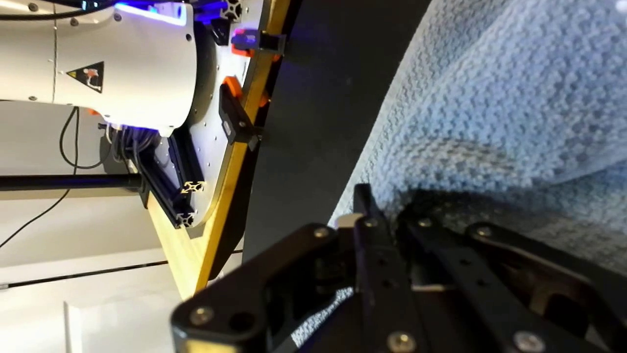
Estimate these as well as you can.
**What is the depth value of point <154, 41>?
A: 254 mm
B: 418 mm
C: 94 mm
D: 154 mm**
B

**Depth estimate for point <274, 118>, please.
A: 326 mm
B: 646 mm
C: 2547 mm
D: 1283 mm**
A

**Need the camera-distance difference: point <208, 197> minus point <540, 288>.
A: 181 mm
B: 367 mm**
B

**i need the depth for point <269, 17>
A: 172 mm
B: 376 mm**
B

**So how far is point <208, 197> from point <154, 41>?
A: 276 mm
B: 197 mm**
B

